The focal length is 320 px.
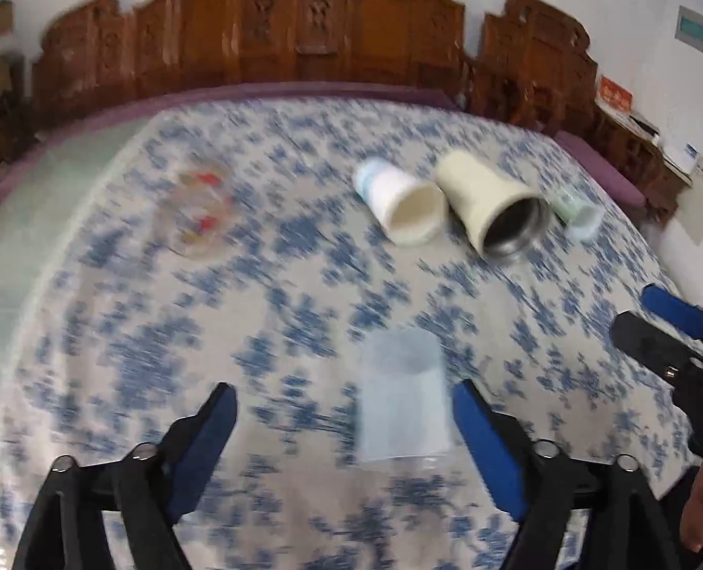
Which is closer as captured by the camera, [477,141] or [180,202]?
[180,202]

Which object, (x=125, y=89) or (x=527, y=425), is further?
(x=125, y=89)

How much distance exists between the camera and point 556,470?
6.0cm

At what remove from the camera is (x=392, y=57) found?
1.047 m

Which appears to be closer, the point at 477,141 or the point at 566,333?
the point at 566,333

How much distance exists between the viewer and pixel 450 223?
35.7cm

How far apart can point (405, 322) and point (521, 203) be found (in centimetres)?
19.3

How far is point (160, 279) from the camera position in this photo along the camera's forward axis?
0.872 feet

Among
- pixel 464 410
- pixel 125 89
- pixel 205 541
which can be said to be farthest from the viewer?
pixel 125 89

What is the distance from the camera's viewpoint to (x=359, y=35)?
986 mm

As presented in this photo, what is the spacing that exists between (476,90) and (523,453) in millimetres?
1217

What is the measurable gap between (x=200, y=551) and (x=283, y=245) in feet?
0.893

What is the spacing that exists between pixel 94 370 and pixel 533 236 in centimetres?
44.9

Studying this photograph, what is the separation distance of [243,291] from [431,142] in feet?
1.391

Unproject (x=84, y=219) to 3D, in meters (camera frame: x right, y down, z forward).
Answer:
(-0.362, -0.095, 0.316)

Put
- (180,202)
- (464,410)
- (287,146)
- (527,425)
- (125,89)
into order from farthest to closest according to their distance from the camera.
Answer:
1. (125,89)
2. (287,146)
3. (180,202)
4. (527,425)
5. (464,410)

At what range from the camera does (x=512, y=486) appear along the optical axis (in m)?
0.062

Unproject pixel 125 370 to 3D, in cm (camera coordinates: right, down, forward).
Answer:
(-18.1, 6.7, 20.3)

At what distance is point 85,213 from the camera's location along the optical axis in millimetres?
325

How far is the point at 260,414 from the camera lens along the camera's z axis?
200 mm

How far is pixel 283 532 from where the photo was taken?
5.91 inches

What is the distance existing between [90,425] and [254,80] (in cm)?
129.7

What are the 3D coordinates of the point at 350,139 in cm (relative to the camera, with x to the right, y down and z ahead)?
(-0.1, -23.5, 47.9)
